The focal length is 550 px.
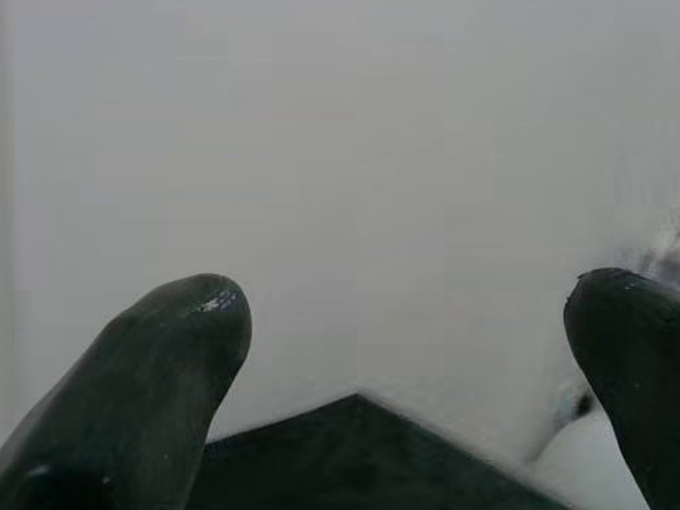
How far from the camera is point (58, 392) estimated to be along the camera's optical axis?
63mm

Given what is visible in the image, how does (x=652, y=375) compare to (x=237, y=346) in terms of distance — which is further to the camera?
(x=237, y=346)

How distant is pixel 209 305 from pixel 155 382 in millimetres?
19

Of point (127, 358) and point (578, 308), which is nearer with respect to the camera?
point (127, 358)

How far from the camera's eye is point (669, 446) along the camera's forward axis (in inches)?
2.76

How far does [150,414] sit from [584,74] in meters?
0.895

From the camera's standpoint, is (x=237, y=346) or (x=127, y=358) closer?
(x=127, y=358)

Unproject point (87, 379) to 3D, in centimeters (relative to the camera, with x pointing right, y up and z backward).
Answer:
(-3.0, -1.5, -6.5)

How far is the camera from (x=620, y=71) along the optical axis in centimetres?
84.4

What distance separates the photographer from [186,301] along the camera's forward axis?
8.2cm

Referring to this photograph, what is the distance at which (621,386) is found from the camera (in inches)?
3.23

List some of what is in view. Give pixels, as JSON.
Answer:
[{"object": "white wall", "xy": [371, 149]}]

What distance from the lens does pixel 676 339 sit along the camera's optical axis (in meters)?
0.070

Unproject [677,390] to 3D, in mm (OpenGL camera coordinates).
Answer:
(45, -18, -68)

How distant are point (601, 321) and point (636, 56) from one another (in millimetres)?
944

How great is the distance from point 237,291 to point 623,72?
938 millimetres

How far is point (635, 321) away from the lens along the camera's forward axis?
0.079m

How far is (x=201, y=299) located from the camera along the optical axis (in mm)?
85
